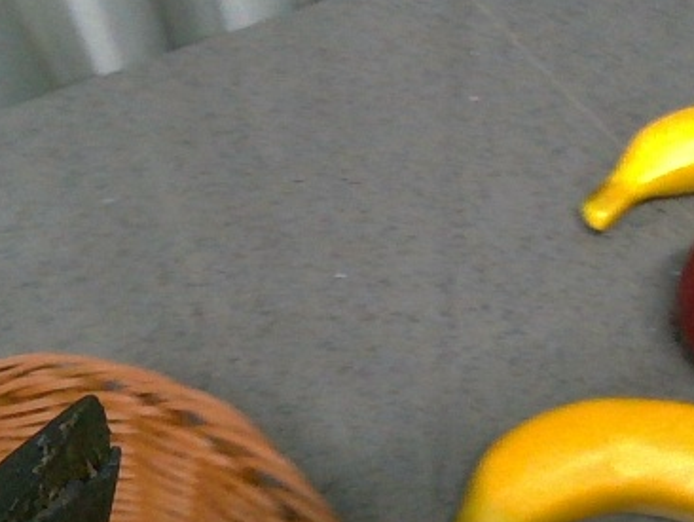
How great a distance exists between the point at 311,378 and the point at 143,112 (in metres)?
0.20

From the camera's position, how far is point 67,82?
0.47 metres

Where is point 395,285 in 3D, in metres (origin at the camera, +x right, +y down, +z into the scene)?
(0.021, 0.011, 0.337)

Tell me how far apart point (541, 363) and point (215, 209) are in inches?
6.71

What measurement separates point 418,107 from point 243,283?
5.66 inches

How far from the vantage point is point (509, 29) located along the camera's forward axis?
44.7 cm

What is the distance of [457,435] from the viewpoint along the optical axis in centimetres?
29.0

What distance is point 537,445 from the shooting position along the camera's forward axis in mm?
254

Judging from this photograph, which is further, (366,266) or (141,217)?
(141,217)

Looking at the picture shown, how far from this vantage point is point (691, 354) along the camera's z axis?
306 millimetres

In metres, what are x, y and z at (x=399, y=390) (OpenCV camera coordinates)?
(0.021, 0.051, 0.304)

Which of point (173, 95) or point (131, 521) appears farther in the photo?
point (173, 95)

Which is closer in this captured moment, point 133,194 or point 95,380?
point 95,380

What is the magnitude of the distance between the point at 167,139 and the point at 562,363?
0.773 feet

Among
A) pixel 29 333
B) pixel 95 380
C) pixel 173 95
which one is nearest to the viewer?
pixel 95 380

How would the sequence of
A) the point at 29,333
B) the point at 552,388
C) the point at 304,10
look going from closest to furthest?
1. the point at 552,388
2. the point at 29,333
3. the point at 304,10

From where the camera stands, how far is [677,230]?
34.5 cm

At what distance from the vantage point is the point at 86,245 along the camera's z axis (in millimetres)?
363

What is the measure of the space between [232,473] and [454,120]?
0.24 metres

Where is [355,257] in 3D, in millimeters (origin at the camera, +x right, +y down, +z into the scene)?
(4, -2, 348)

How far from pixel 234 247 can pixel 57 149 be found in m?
0.13

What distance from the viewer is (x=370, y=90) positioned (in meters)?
0.42

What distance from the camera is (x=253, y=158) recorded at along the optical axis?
394mm
